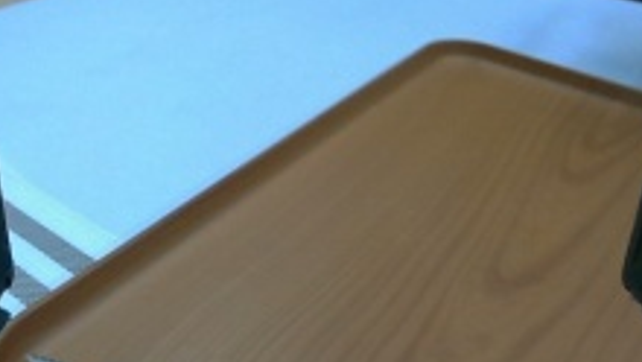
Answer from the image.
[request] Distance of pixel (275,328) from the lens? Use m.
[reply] 0.234 m
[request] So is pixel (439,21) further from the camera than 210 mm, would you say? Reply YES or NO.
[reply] YES
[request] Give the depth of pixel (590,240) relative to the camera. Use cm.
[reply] 29.5 cm
